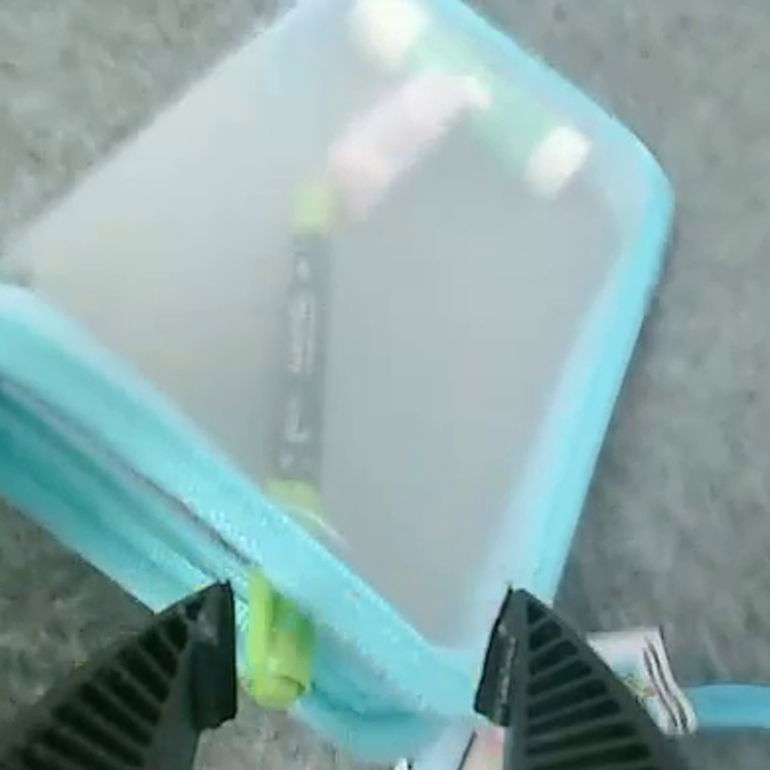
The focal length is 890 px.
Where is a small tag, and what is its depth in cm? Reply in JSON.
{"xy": [636, 652], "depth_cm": 25.3}
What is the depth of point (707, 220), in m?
0.289
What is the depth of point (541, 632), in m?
0.120
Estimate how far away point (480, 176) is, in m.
0.267
